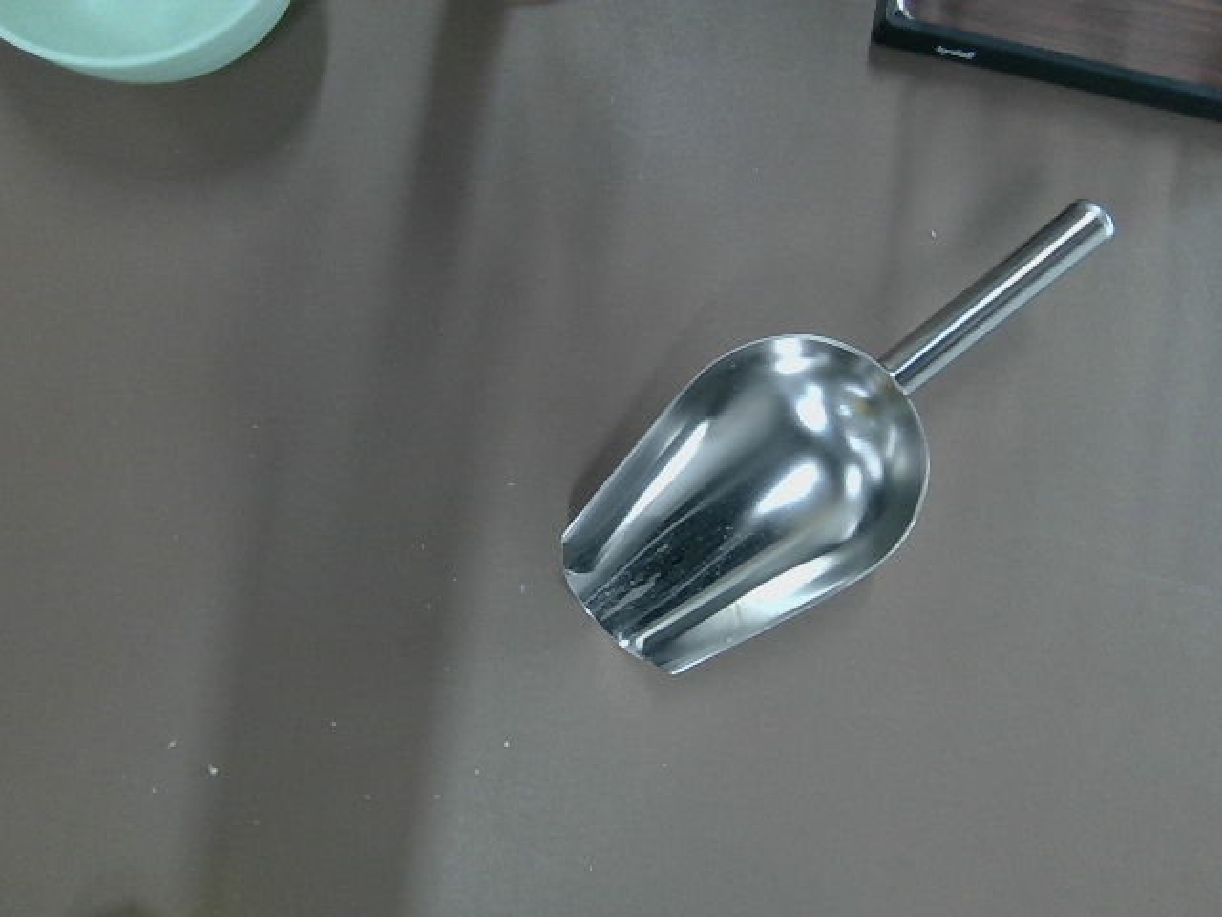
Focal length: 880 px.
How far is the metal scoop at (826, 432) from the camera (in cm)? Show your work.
Physical size ≈ 19.8 cm
Endpoints: (616, 643), (986, 273)
Size in pixels = √((986 - 616)² + (643 - 273)²) = 523 px
Distance from the camera = focal length · physical size / size in pixels = 880 · 19.8 / 523 = 33.3 cm
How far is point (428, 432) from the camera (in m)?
0.36
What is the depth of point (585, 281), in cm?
36.1
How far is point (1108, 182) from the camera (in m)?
0.37
